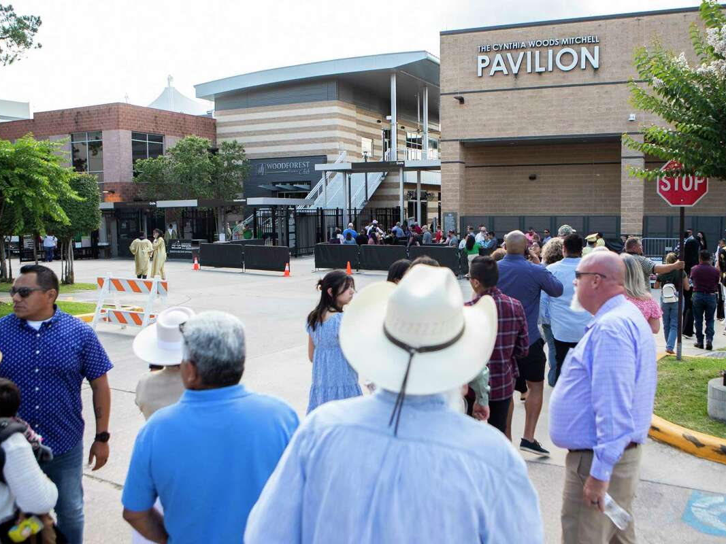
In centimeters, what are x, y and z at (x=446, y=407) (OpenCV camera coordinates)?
(23, 37, 181)

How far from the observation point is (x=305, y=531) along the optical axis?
181 centimetres

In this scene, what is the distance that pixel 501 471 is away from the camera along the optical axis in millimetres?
1710

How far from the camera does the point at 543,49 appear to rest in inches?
1034

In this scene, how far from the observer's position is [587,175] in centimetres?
2923

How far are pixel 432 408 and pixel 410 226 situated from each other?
28.6m

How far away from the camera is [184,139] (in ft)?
130

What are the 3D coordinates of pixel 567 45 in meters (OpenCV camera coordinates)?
(8.04, -8.91, 25.94)

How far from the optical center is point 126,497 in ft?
7.85

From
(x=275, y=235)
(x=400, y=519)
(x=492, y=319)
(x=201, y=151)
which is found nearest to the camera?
(x=400, y=519)

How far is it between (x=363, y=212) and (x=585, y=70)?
1820 centimetres

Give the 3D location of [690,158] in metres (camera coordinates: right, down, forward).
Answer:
(3.71, -1.29, 7.50)

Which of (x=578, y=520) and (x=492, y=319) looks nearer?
(x=492, y=319)

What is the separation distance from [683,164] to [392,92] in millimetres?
31217

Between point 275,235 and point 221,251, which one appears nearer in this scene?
point 221,251

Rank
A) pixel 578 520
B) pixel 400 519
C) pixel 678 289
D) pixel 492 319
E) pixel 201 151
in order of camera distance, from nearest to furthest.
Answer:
pixel 400 519 < pixel 492 319 < pixel 578 520 < pixel 678 289 < pixel 201 151

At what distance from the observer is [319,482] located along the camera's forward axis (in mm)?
1787

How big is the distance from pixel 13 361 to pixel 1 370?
0.08 metres

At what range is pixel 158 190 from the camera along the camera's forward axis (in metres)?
40.0

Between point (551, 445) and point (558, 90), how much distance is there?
22750mm

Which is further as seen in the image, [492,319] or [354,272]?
[354,272]

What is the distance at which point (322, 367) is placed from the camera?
4471 millimetres

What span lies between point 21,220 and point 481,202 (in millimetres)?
20492
